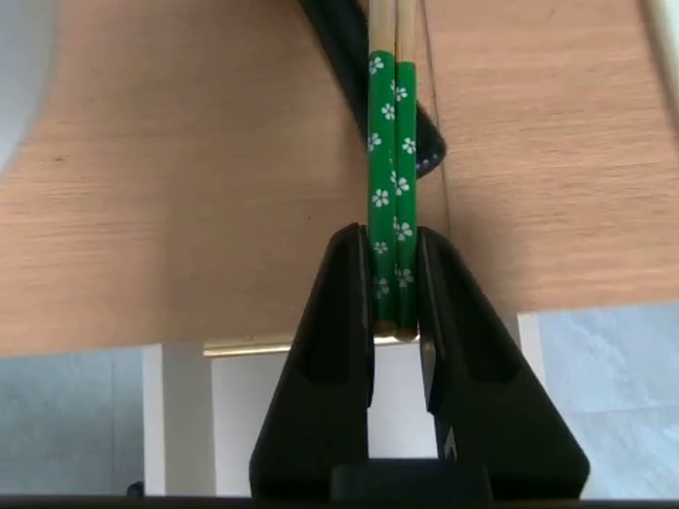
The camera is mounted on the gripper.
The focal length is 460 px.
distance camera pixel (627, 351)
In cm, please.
Somewhere near 84.8 centimeters.
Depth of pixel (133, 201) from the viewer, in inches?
Its depth is about 6.3 inches.
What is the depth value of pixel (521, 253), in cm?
Depth: 15.5 centimeters.
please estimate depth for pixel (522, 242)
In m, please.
Pixel (522, 242) sits about 0.155 meters away.
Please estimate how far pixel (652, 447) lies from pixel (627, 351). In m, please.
My estimate is 0.184 meters.
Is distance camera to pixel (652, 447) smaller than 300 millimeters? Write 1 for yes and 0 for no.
0
